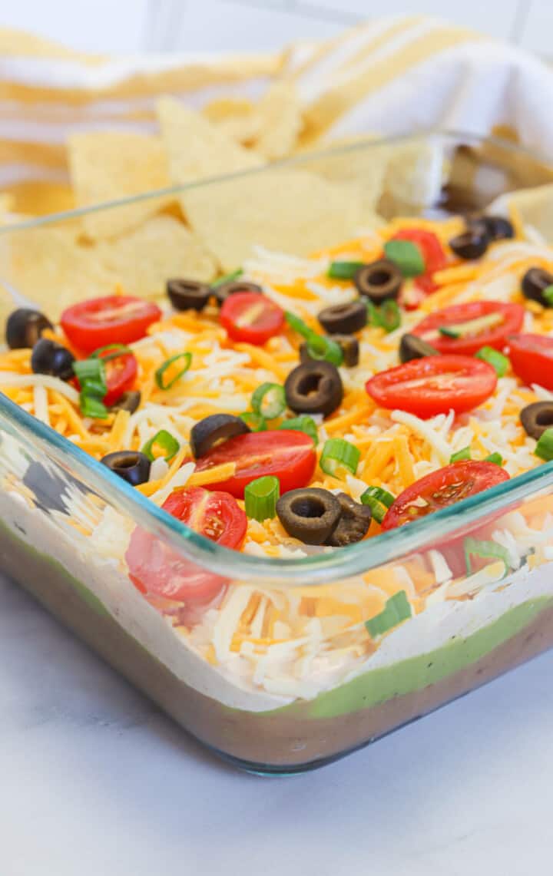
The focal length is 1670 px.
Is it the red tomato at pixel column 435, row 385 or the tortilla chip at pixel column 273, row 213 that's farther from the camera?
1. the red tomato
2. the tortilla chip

2

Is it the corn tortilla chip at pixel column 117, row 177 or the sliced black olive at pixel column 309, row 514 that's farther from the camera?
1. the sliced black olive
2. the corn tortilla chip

2

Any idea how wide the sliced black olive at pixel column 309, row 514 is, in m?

0.014 m.

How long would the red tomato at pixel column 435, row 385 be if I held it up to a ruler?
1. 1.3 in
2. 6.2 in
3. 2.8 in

1

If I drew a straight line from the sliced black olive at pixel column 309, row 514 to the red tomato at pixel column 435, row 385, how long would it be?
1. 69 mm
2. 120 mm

1

